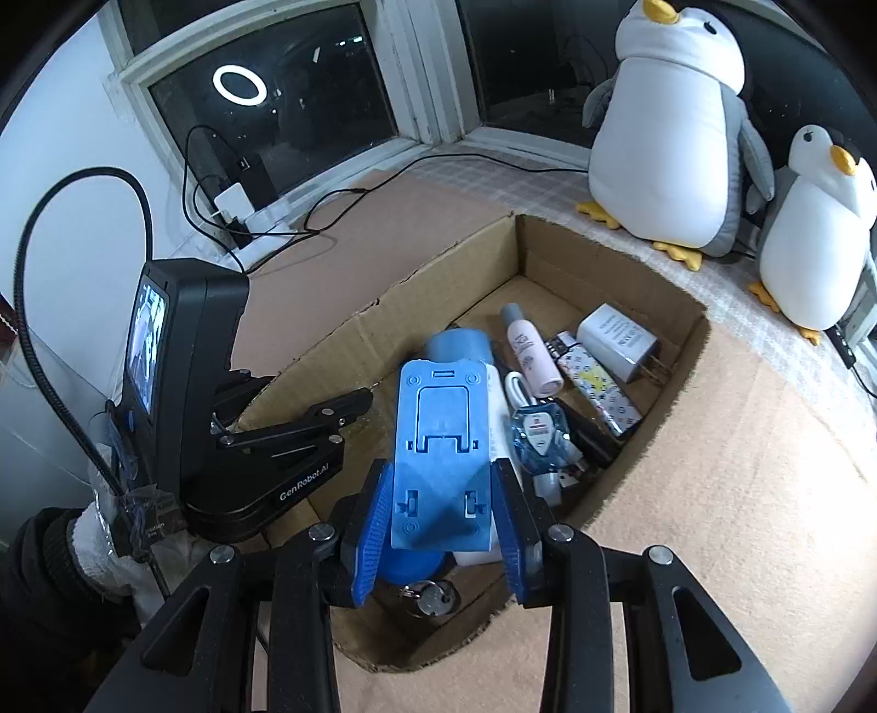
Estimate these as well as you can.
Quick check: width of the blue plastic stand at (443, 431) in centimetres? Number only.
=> 3.5
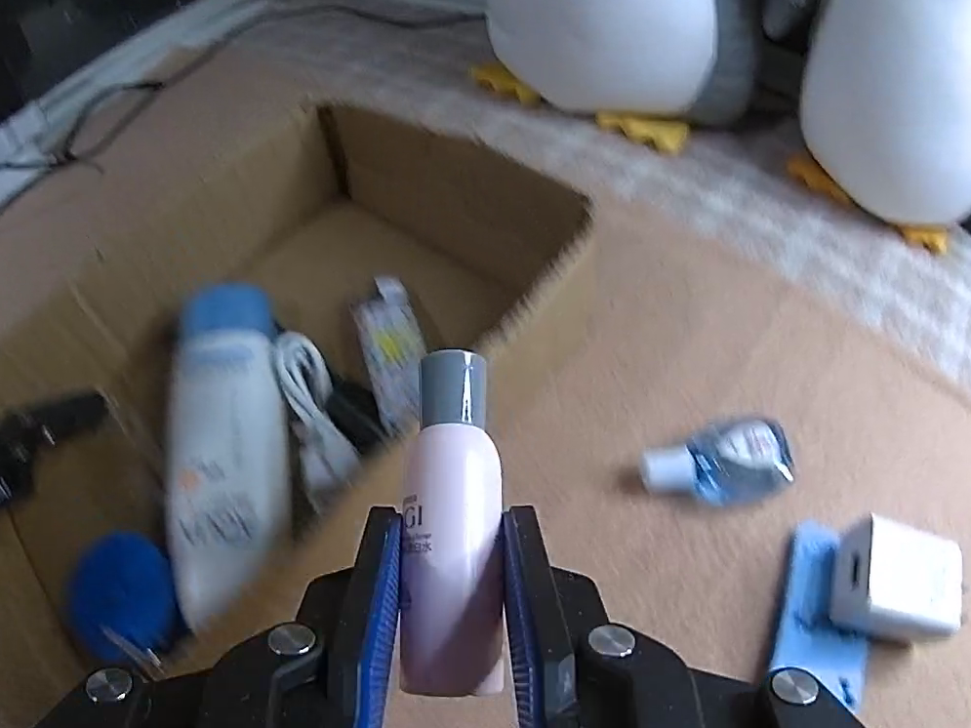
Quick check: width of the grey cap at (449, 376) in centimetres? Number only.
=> 1.3
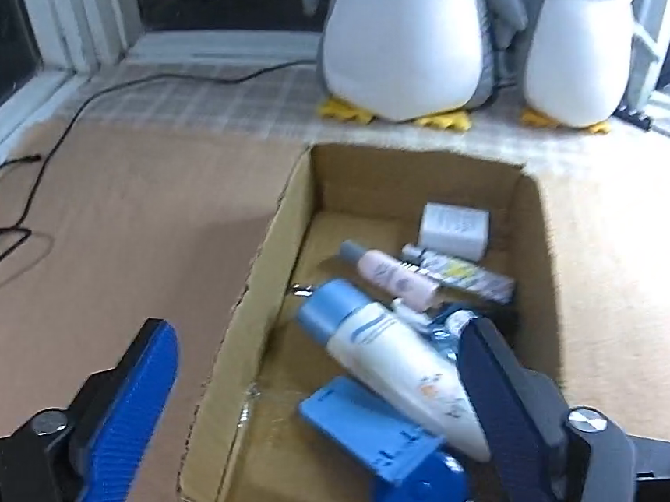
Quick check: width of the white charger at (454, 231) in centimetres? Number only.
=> 4.8
